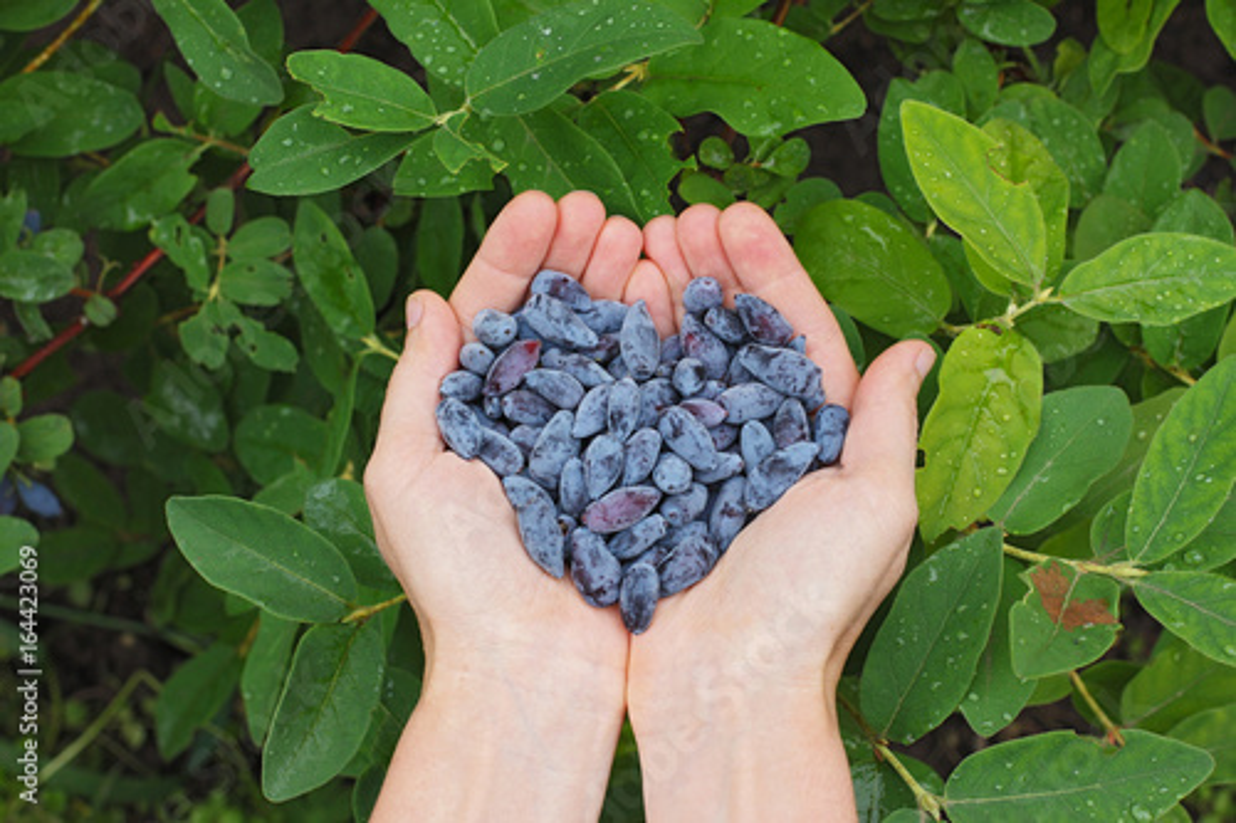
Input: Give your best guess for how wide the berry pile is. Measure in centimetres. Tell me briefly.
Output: 14.5 centimeters wide.
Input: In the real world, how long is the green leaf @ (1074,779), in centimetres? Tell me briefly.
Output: around 8.1 centimeters
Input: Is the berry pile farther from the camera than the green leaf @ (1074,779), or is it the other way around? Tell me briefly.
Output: My answer is the berry pile.
